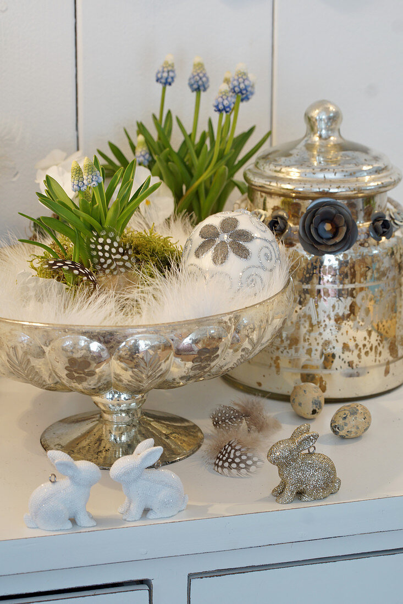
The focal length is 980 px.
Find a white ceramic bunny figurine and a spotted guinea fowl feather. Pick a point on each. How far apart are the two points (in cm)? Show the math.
White ceramic bunny figurine: at (148, 484), depth ≈ 74.7 cm
Spotted guinea fowl feather: at (73, 269), depth ≈ 80.7 cm
Offset across the image ≈ 17.9 cm
Depth offset = 80.7 − 74.7 = 6.0 cm
Straight-line distance = √(offset across the image² + depth offset²) = √(17.9² + 6.0²) = 18.9 cm
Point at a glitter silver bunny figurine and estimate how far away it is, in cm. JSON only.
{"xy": [302, 468], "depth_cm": 77.5}
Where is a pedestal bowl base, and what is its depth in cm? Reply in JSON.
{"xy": [121, 437], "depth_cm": 84.6}
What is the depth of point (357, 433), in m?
0.878
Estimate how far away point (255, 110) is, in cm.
116.5
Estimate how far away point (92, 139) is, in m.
1.128
